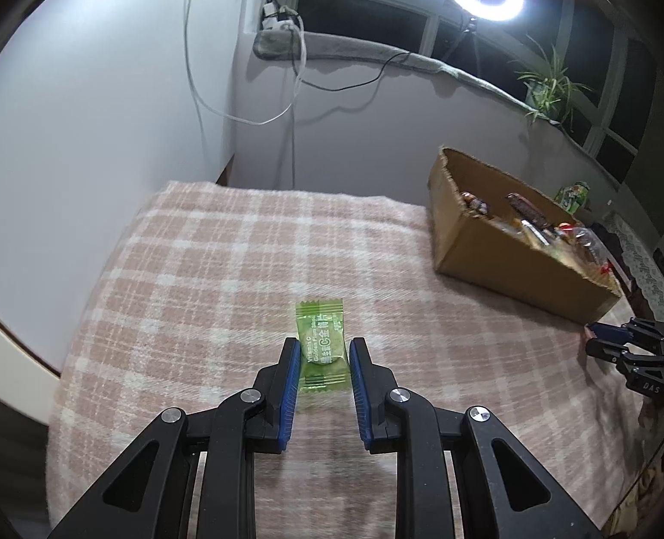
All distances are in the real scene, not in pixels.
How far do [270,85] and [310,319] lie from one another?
0.591 m

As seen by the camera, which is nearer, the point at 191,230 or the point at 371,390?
the point at 371,390

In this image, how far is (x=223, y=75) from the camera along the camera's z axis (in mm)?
386

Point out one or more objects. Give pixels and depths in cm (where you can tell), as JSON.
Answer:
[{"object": "green candy packet", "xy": [320, 344], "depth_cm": 11.9}, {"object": "pink plaid blanket", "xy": [227, 267], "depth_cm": 18.4}, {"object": "potted plant", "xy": [549, 91]}]

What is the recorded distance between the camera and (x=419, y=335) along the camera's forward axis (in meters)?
0.172

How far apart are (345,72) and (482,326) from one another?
0.583 metres

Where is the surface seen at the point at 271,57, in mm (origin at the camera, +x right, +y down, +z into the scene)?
(-129, -467, 428)

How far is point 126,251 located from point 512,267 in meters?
0.324

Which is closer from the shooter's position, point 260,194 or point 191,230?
point 191,230

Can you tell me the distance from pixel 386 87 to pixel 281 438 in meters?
0.669

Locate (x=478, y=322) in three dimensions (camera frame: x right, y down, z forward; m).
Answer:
(0.119, 0.042, 0.187)

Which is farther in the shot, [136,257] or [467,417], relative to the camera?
[136,257]

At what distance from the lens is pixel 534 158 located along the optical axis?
0.616m

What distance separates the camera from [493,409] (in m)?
0.137

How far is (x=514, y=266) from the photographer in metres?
0.182

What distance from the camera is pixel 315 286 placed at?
186 millimetres

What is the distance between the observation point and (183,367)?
12.9 centimetres

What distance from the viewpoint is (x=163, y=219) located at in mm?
205
